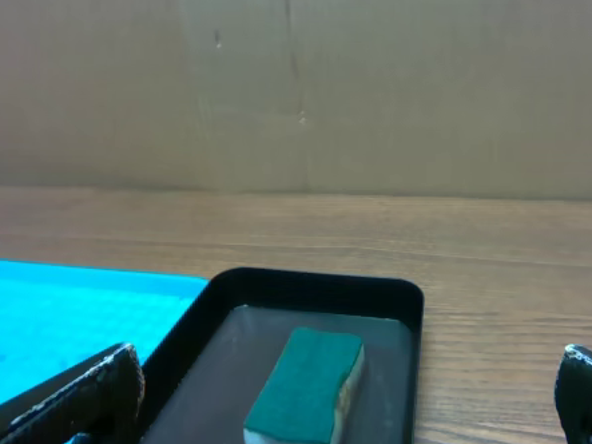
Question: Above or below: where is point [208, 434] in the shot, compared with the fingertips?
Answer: Below

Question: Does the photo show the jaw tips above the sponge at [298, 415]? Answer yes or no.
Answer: Yes

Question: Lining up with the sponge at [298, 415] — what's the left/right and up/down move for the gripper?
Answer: Left: 3.0 cm, down: 15.3 cm

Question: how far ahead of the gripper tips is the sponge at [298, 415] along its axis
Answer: ~11.5 cm

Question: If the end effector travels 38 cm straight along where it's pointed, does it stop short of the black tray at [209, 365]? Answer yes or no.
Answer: No

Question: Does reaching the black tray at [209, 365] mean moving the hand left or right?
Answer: Left

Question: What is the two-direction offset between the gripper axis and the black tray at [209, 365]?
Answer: Left: 11.1 cm, down: 18.6 cm

